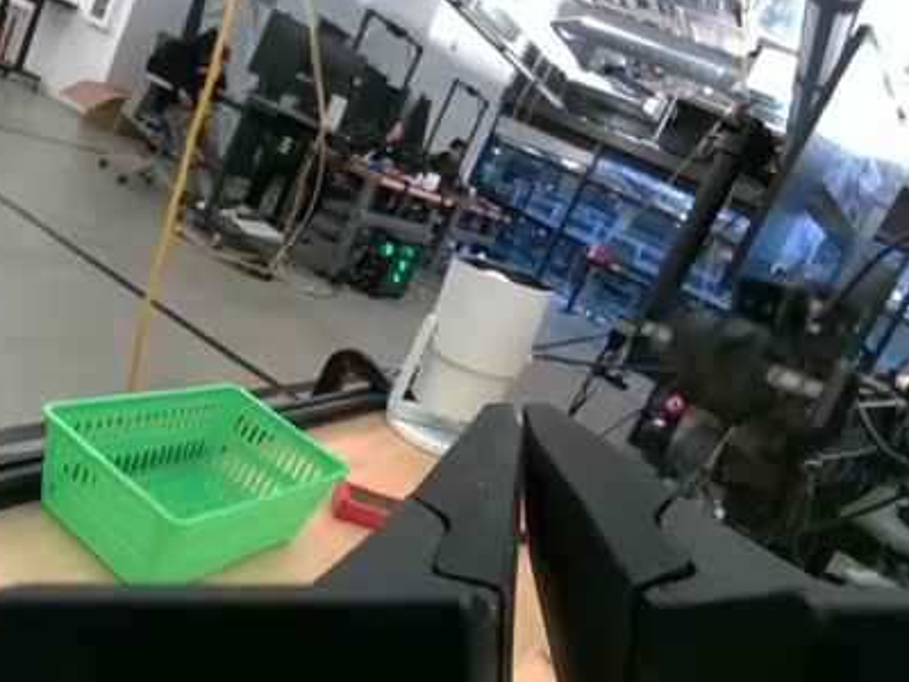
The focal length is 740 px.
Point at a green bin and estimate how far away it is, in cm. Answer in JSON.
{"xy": [185, 480], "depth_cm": 47.0}
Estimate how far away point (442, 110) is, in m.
4.715
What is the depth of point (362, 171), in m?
4.395
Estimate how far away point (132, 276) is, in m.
3.203
